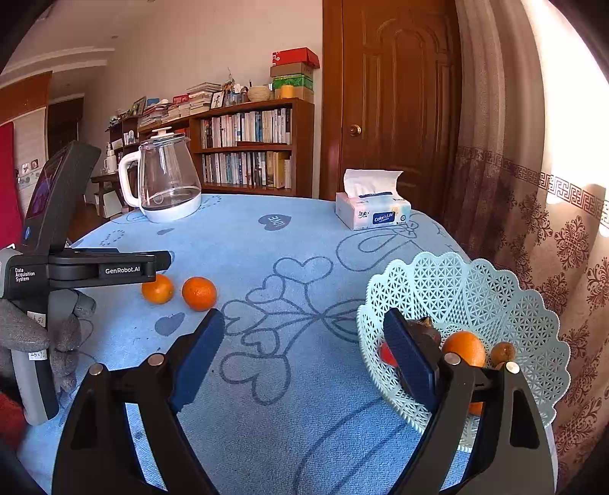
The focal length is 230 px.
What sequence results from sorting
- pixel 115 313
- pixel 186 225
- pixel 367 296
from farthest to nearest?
1. pixel 186 225
2. pixel 115 313
3. pixel 367 296

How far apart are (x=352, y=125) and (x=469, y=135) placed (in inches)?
26.47

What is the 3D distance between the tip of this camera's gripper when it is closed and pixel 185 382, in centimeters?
7.7

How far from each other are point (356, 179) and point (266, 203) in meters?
0.221

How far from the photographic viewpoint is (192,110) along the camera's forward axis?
1269 millimetres

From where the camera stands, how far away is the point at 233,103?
1197 mm

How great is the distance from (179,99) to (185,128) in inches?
10.07

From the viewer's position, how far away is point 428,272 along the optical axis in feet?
0.750

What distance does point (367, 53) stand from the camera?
944 mm

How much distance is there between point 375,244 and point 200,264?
26.6 cm

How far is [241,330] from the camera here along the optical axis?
21.2cm

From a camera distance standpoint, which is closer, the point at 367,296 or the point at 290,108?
the point at 367,296

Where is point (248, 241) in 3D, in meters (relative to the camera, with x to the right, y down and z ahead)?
(-0.086, -0.013, 0.369)

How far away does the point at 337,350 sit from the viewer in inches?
7.56

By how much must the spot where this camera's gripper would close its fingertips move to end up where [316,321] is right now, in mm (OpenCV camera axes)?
(13, 35, 93)

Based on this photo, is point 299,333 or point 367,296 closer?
point 367,296

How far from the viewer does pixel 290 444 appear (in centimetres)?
11.7

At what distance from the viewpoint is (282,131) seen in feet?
3.923

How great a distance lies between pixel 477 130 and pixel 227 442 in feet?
3.586

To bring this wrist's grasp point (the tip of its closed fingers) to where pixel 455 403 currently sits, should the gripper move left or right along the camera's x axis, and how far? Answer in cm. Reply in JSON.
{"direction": "right", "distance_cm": 4.5}

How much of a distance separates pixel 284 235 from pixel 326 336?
0.211 metres

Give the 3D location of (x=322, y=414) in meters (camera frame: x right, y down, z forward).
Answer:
(0.015, 0.119, 0.139)

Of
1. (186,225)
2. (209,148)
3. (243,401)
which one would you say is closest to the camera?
(243,401)

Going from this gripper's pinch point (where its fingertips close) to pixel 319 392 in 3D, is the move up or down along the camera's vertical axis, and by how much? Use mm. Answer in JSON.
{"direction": "down", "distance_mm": 73}

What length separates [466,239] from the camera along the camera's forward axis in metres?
0.795

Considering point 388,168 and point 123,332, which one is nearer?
point 123,332

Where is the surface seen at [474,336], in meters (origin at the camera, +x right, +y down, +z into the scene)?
(0.144, 0.073, 0.146)
